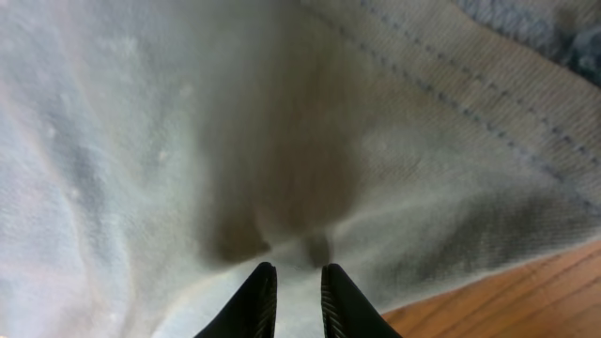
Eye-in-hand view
Q: Distance of the surface at [389, 261] from the lens?
A: 4.2in
Q: Tell me how far it is between the surface at [363, 317] and the surface at [389, 261].
A: 1.9in
Q: closer to camera: the surface at [24, 289] or the surface at [199, 197]?
A: The surface at [199, 197]
Q: Would you say the surface at [363, 317] lies more than 1in from where the camera is?
A: Yes
